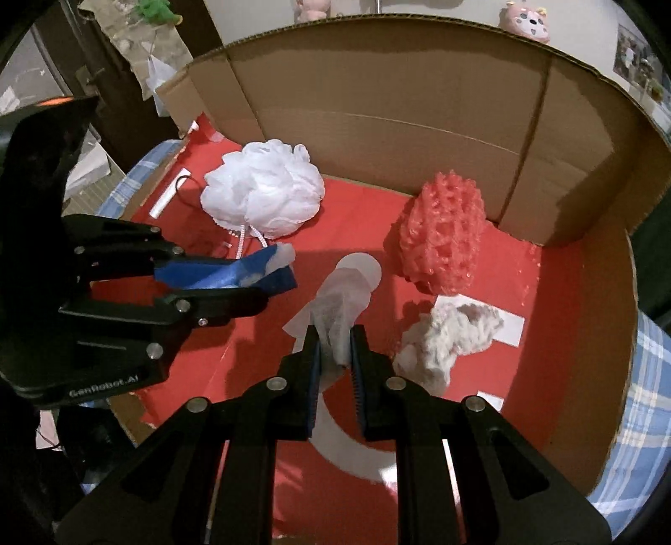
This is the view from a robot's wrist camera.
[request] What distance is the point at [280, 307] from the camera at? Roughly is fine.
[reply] 173 millimeters
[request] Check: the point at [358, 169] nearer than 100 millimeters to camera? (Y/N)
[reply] N
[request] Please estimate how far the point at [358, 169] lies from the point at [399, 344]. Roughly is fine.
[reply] 139 millimeters
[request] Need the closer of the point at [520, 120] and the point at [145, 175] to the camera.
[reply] the point at [520, 120]
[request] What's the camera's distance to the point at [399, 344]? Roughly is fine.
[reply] 145 millimeters
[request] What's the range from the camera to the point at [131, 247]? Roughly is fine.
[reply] 111 millimeters
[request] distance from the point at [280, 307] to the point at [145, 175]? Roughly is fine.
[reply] 395 millimeters
